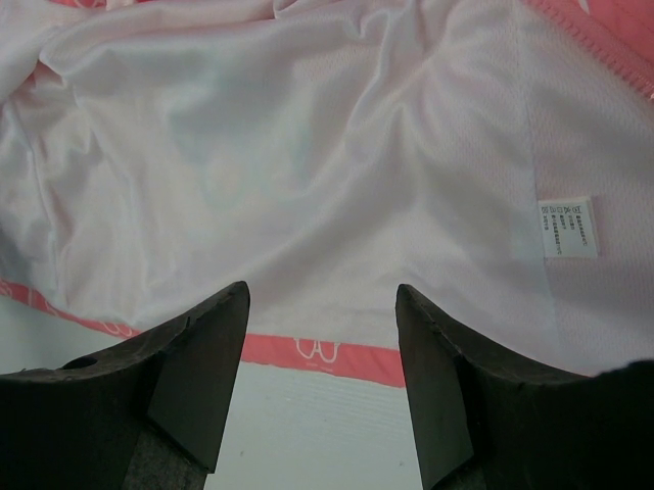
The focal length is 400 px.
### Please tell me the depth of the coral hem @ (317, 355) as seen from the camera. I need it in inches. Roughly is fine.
11 inches

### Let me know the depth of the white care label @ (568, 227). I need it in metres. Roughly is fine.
0.17 metres

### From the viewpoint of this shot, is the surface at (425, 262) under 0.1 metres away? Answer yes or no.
No

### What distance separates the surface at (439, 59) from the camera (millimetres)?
188 millimetres

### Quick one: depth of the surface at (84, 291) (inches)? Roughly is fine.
16 inches

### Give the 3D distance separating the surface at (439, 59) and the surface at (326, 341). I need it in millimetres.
187 millimetres

